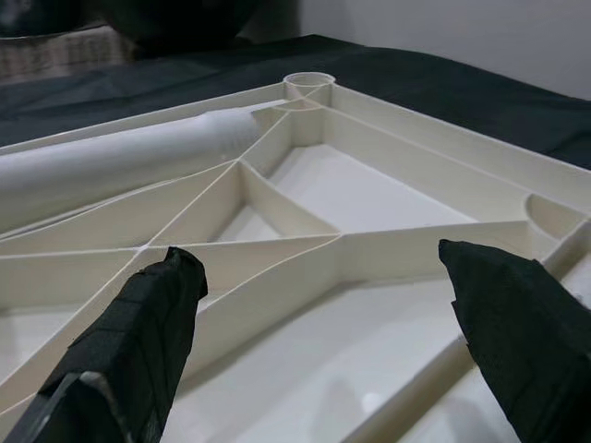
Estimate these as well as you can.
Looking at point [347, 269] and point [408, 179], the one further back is point [408, 179].
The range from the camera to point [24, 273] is 17.8 cm.
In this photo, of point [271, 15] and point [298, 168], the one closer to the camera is point [298, 168].
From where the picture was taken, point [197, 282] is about 9.8 cm away.
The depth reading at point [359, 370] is 15.3 cm.
